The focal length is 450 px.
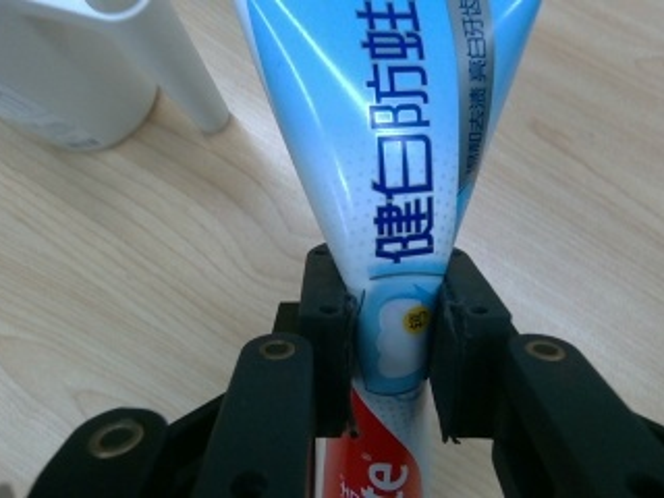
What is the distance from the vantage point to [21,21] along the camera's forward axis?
13.9 centimetres

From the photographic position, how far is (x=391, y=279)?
83 millimetres

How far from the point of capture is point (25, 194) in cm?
22.7

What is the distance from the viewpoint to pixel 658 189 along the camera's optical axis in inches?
8.27

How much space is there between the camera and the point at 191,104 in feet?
0.631

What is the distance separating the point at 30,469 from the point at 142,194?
0.138 m

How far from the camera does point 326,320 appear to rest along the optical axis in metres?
0.077

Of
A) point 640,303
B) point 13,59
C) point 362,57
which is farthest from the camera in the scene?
point 640,303

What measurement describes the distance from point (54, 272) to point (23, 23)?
0.121 metres

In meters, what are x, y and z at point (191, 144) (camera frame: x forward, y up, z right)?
(0.226, 0.052, -0.070)

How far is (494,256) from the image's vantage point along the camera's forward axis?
0.212 metres

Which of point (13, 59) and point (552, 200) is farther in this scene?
point (552, 200)

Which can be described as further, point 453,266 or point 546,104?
point 546,104

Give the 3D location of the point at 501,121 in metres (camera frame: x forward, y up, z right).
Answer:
(0.218, 0.063, 0.083)

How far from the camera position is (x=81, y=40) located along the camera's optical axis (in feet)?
0.537

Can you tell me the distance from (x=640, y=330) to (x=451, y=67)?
7.55 inches

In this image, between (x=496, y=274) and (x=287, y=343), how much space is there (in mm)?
161

